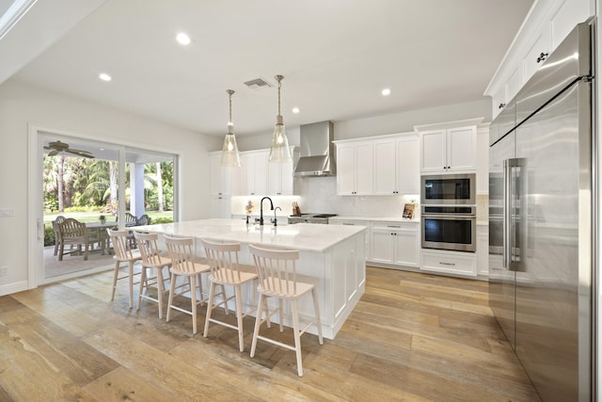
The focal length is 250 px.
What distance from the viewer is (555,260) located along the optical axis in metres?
1.40

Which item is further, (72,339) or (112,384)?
(72,339)

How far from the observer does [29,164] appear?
3.58m

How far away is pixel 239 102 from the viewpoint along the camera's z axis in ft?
13.7

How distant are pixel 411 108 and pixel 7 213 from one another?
6.42 metres

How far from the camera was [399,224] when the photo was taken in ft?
14.3

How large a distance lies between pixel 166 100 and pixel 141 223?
2582 millimetres

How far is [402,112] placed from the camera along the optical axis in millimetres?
4801

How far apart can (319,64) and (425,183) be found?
2.54 m

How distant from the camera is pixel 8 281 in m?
3.44

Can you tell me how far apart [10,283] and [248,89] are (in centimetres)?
426

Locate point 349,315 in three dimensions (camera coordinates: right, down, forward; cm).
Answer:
(53, 126, 276)

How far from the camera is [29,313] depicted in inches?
112

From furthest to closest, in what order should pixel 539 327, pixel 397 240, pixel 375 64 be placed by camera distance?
pixel 397 240, pixel 375 64, pixel 539 327

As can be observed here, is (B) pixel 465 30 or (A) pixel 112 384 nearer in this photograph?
(A) pixel 112 384

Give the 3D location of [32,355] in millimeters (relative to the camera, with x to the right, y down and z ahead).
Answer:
(-2263, 1300, 2111)

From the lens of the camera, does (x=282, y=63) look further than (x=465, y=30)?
Yes

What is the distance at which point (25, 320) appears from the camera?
268 cm

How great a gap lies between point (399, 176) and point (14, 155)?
19.1 ft

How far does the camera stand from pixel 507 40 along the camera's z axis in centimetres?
256

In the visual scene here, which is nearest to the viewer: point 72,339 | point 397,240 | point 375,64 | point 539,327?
point 539,327

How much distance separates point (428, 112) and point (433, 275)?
289 cm

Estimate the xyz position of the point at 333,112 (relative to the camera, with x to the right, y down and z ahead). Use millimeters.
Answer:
(617, -1682, 4766)
